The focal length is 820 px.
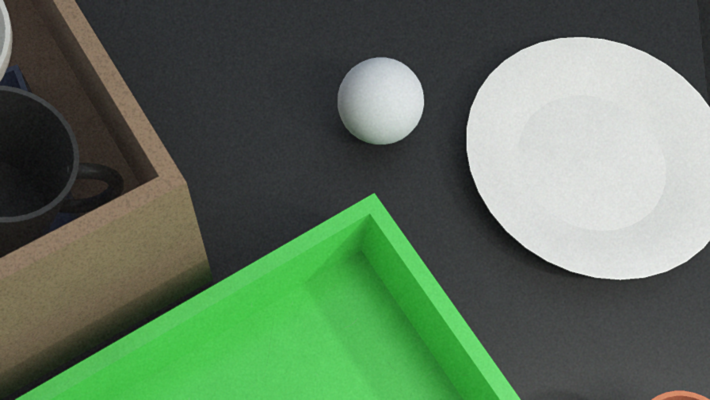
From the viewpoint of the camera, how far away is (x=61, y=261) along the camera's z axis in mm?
440

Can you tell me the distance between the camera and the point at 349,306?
1.965 ft

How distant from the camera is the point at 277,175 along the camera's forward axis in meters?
0.640

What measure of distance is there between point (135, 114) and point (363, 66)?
0.208 metres

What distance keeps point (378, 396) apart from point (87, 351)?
0.676ft

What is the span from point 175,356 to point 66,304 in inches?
3.98

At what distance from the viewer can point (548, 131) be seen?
2.194 feet

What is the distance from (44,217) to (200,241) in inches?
3.81

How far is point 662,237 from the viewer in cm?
62.9

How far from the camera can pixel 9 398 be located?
55.9 cm

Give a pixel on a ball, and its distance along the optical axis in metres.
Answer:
(380, 101), 0.601 metres

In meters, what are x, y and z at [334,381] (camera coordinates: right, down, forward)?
(-0.015, 0.127, 0.577)

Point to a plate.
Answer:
(594,157)

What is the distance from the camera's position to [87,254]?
0.451 meters

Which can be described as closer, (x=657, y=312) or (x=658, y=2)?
(x=657, y=312)

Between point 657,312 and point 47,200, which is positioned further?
point 657,312

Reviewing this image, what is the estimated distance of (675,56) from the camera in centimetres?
71.2

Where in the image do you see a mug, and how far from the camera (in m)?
(40, 170), 0.556 m

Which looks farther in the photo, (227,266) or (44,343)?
(227,266)

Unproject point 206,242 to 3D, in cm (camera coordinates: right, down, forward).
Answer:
(-11.1, 3.2, 61.4)
